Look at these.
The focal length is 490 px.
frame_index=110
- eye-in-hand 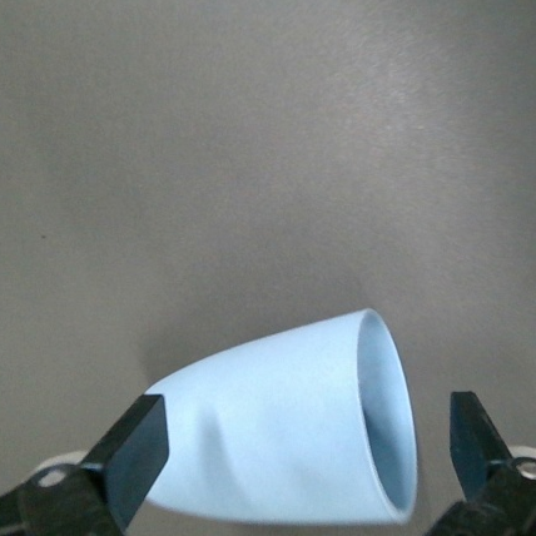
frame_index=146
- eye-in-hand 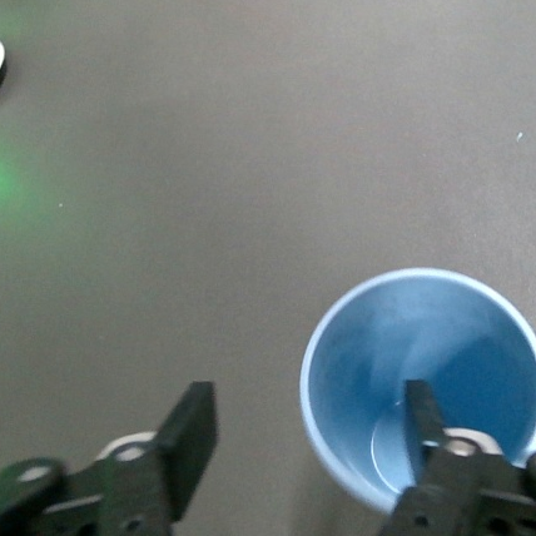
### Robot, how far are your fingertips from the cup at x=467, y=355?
about 2.4 inches

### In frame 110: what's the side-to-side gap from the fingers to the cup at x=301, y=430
left by 0.1 inches

